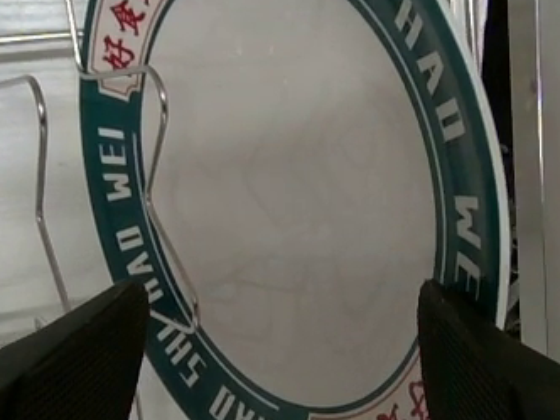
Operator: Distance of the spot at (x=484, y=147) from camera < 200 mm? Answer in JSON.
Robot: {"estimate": true}
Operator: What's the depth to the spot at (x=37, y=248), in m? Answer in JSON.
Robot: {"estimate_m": 0.267}
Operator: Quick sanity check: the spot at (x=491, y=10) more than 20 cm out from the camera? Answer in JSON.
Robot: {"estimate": true}
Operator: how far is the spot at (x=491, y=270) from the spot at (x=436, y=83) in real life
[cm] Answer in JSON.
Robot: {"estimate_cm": 3.8}
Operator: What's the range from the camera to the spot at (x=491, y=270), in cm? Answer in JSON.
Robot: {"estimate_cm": 12.4}
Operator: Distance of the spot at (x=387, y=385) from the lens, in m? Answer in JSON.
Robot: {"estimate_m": 0.165}
